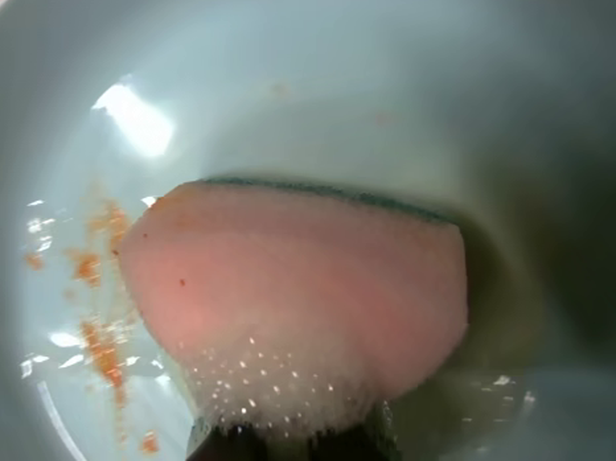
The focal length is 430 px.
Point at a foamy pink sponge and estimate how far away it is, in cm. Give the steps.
Pixel: (298, 287)
Edges: (275, 429), (305, 192)
Size in pixels = √((305 − 275)² + (429 − 192)²) = 239 px
Physical size ≈ 4.2 cm
Distance = focal length × physical size ÷ size in pixels = 430 × 4.2 ÷ 239 = 7.6 cm
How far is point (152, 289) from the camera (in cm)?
8.0
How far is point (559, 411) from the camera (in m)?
0.10
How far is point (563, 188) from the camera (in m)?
0.09
